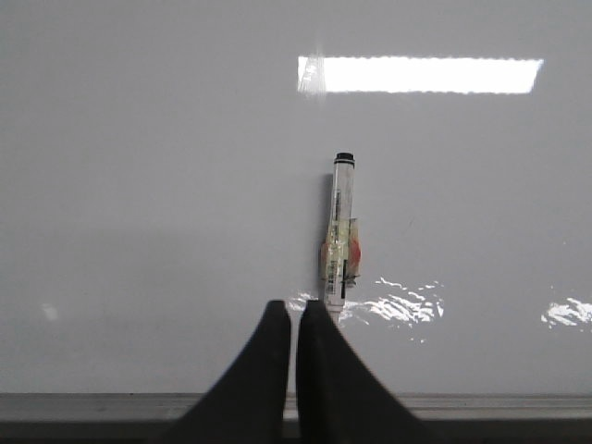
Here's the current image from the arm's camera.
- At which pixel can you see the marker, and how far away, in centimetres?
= 339,231, 33 cm
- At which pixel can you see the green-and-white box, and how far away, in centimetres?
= no green-and-white box visible
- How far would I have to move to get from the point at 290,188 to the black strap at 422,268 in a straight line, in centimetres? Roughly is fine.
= black strap not found
